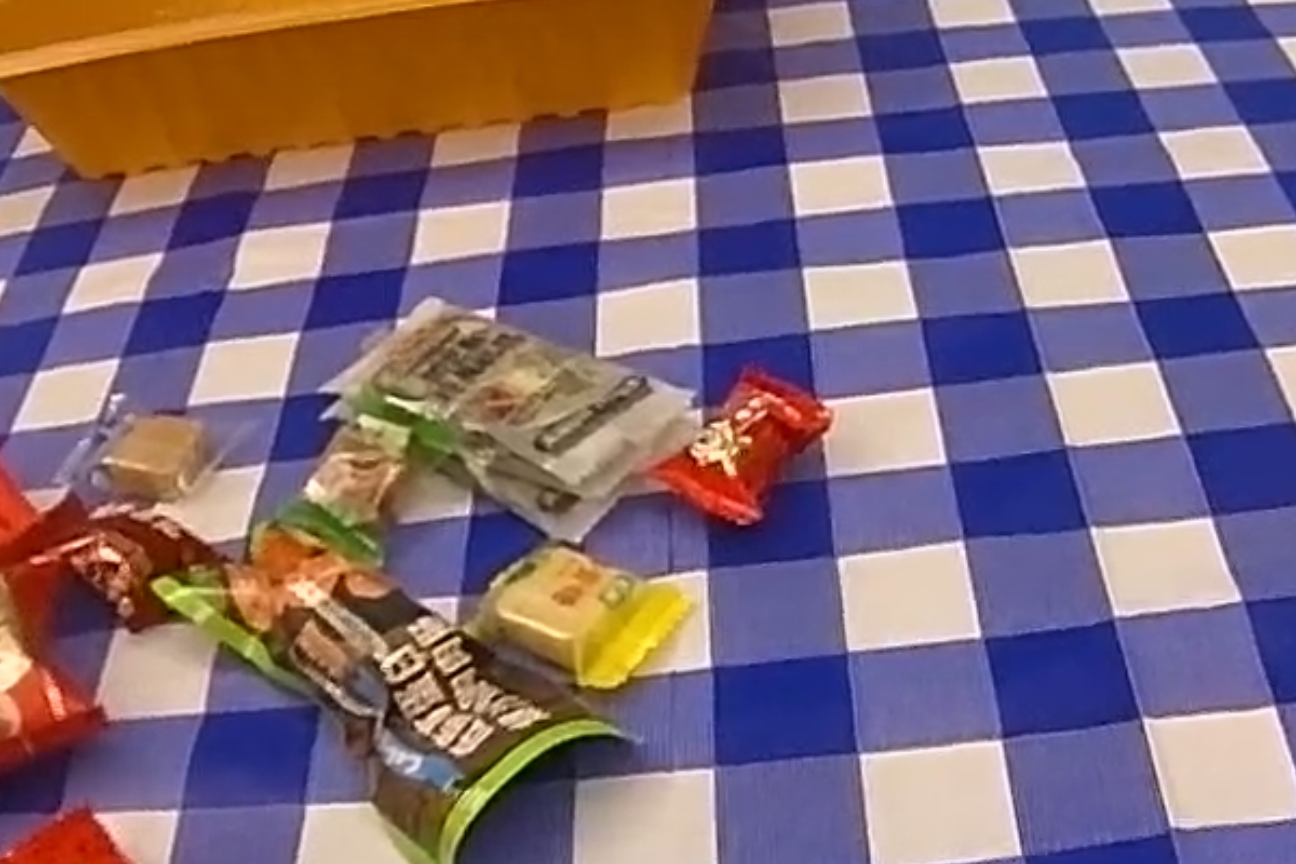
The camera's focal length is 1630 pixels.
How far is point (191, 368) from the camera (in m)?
0.43
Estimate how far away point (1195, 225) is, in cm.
42.7
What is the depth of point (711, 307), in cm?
42.3
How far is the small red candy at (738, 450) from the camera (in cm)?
36.7
